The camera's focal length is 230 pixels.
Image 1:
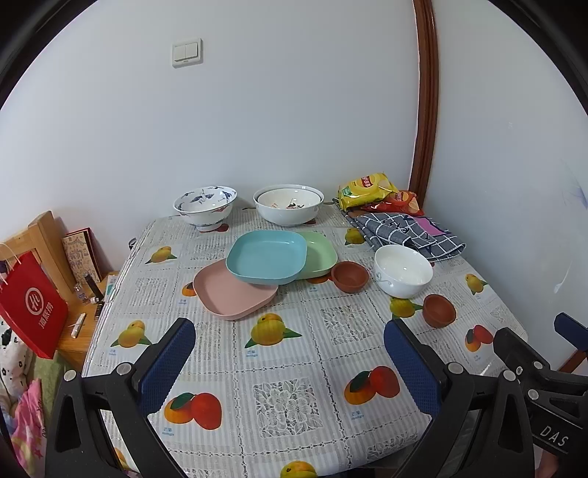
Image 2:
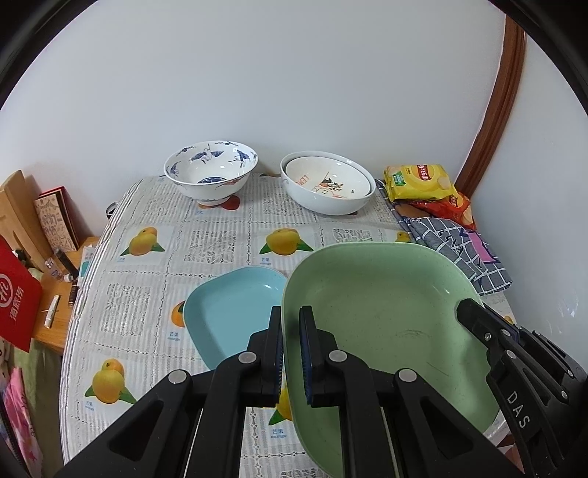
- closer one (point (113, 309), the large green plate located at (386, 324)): the large green plate located at (386, 324)
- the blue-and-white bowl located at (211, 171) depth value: 17.6 inches
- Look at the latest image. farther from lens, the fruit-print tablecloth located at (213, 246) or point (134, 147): point (134, 147)
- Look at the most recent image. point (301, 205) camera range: 16.4 inches
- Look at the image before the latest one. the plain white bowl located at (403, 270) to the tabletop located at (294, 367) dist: 11.5 inches
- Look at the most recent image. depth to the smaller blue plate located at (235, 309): 10.9 inches
